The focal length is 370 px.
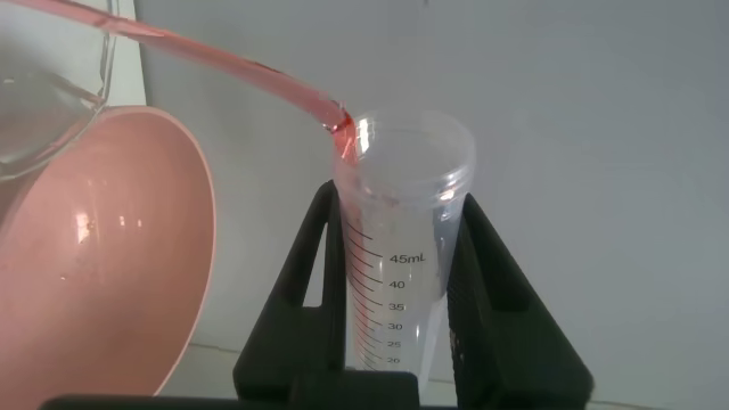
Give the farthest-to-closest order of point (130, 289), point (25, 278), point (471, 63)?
point (471, 63), point (130, 289), point (25, 278)

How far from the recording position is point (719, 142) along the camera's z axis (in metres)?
0.25

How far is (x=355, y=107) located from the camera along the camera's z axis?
0.26 m

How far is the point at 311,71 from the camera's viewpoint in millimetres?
254

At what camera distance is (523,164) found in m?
0.27

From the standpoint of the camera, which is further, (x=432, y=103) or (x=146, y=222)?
(x=432, y=103)

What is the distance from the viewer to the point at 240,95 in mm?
264

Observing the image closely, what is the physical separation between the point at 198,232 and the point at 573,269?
0.29 m

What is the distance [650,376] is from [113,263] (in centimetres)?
46.1

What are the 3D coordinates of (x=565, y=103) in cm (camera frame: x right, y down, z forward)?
(13.8, -7.2, 24.9)

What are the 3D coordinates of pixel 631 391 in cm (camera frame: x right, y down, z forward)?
(26.4, 17.8, 35.8)

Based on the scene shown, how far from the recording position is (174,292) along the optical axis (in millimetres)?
231

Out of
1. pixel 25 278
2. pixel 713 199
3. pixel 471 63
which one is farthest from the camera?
pixel 713 199

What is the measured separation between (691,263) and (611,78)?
17.3 centimetres

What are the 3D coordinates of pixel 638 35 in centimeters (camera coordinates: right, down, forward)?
(17.4, -10.9, 23.0)

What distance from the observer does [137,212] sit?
22.5 centimetres

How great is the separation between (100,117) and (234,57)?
0.13 m

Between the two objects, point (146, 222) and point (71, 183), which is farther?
point (146, 222)

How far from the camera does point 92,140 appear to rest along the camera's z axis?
186 mm

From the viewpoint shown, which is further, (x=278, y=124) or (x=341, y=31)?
(x=278, y=124)

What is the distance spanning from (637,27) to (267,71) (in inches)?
9.44

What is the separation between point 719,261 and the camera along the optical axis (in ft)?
0.95

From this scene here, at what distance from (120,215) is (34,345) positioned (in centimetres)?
7.6
